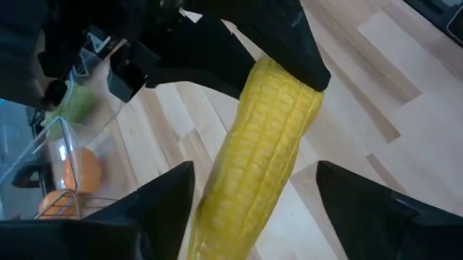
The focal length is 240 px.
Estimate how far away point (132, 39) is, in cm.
11.3
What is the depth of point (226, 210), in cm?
9.3
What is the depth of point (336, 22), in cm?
30.7
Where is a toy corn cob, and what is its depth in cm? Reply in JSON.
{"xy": [280, 104], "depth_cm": 10.1}
